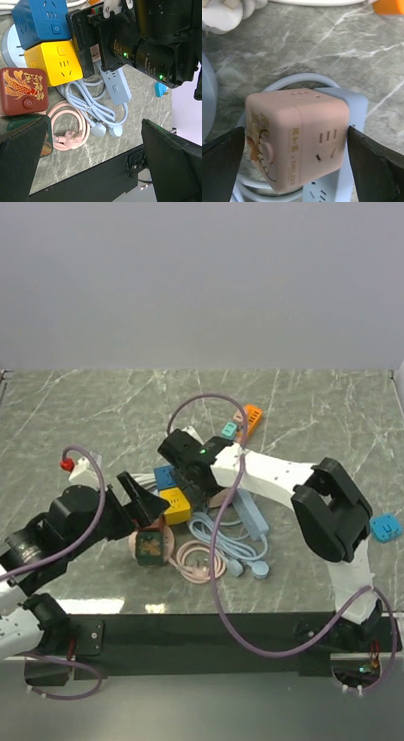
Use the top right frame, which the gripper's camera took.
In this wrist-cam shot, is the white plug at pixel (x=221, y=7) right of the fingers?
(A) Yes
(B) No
(B)

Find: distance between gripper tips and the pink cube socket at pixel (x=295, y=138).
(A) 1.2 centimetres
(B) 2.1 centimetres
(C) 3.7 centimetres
(C)

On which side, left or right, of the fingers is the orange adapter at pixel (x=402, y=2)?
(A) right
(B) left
(A)

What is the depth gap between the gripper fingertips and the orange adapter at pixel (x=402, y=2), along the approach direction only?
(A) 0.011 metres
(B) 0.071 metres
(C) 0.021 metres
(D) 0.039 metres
(B)

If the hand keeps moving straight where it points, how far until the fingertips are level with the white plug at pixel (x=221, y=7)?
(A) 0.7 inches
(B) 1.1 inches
(B)

